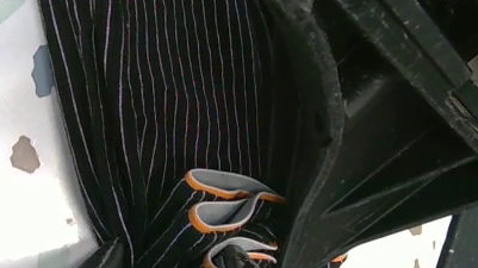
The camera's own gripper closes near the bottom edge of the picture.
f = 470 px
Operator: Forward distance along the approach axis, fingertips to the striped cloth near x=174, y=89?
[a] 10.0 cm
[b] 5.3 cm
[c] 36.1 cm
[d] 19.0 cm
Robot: b
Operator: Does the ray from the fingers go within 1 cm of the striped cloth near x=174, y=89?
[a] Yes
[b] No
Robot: b
